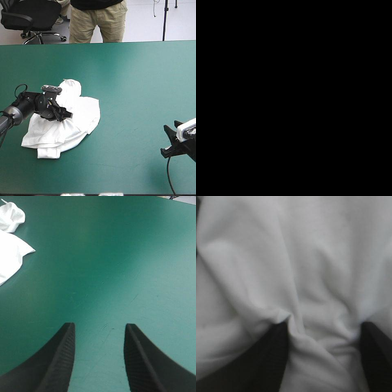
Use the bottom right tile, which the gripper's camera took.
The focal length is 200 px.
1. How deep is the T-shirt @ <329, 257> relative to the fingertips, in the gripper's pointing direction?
1.0 centimetres
